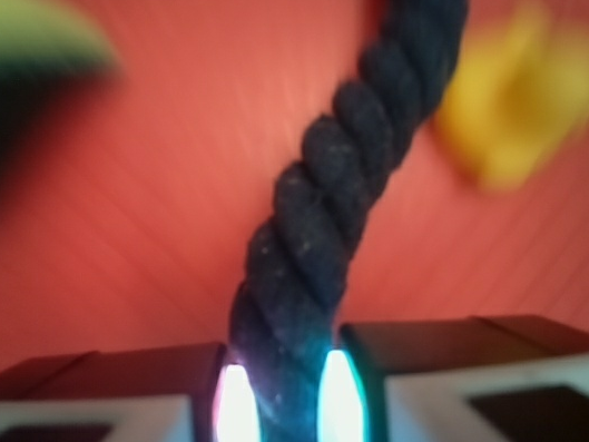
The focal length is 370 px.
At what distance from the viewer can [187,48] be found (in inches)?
4.18

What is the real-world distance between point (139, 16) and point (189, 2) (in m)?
0.015

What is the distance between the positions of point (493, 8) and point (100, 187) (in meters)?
0.135

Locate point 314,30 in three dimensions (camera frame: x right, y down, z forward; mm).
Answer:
(6, -57, 109)

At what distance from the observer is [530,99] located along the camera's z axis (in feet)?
0.326

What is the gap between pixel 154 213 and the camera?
108 mm

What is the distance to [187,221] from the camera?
0.108 metres

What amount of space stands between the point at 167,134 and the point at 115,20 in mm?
37

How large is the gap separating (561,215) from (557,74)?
4.9 centimetres

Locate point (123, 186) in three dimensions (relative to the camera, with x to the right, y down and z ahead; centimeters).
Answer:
(-5.1, -1.0, 10.6)

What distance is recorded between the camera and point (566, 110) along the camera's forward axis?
9.7 cm

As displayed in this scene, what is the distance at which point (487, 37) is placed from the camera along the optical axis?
0.114 meters

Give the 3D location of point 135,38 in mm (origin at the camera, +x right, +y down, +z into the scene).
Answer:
(-47, -54, 105)

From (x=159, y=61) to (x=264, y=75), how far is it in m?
0.031

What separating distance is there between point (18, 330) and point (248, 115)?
3.80 inches

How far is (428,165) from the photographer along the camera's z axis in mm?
115

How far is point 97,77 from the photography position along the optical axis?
104mm

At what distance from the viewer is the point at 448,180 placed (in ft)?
0.379
